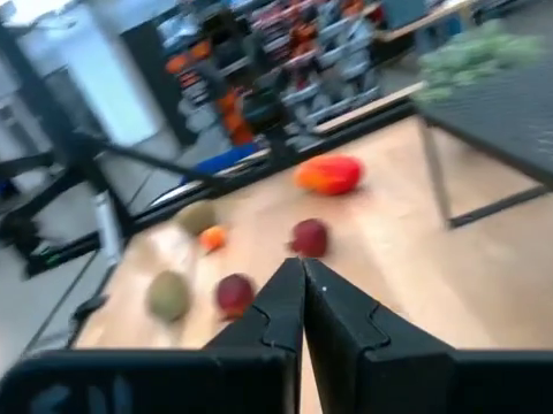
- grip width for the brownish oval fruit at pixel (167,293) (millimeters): 55
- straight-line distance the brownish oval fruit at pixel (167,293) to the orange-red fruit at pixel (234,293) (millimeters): 106
